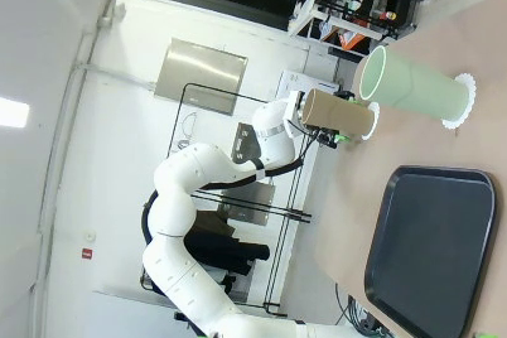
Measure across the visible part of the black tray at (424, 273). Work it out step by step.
Physical size ~ 26.3 cm
Edge pixels: (409, 331), (449, 170)
Size in the image = sqrt((449 - 409)**2 + (331 - 170)**2) = 166 px
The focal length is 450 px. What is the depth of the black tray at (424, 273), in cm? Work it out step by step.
Depth = focal length * physical size / size in the image = 450 * 26.3 / 166 = 71.3 cm
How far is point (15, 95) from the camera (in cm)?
278.9
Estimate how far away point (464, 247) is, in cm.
61.8
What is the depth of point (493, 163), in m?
0.593
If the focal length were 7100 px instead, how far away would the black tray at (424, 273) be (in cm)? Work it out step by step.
Depth = focal length * physical size / size in the image = 7100 * 26.3 / 166 = 1124.9 cm
